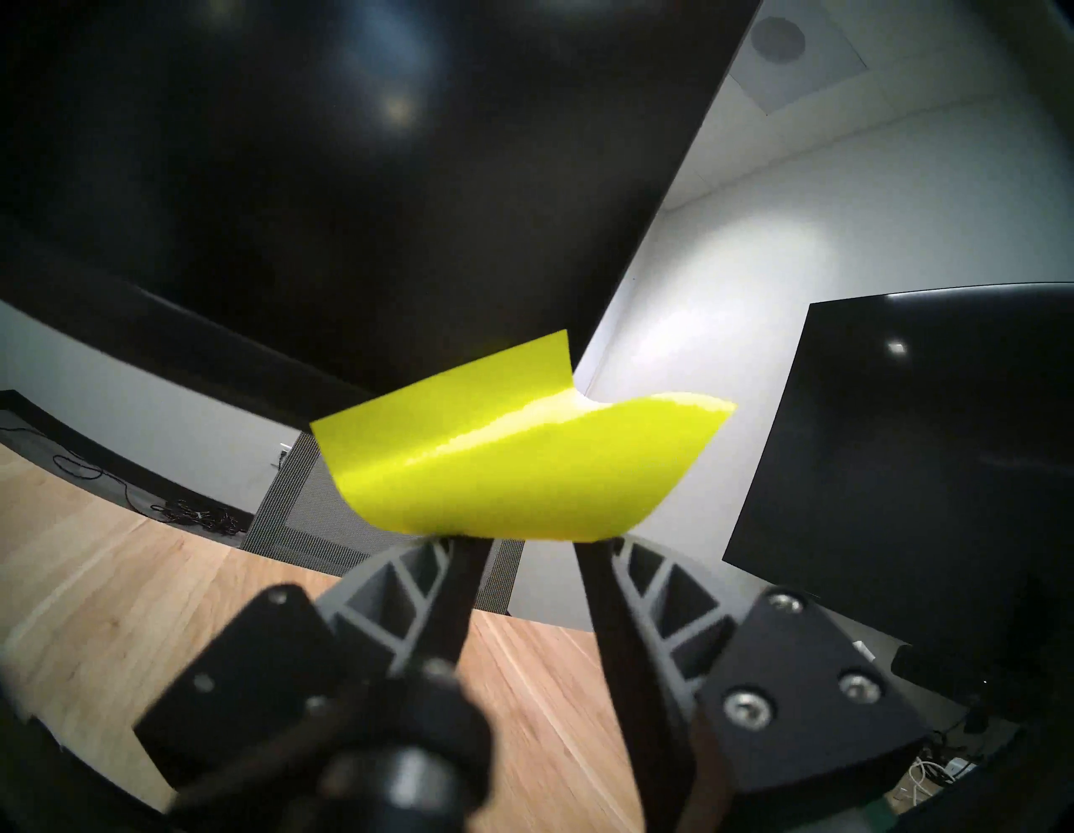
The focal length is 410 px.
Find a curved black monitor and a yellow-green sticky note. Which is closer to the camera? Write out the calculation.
Curved black monitor: at (350, 173), depth: about 7.7 cm
Yellow-green sticky note: at (511, 464), depth: about 9.7 cm
Compare the depths: 7.7 < 9.7
Closer: curved black monitor
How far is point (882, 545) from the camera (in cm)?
87.7
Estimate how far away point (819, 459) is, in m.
1.121
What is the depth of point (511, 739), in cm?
34.1
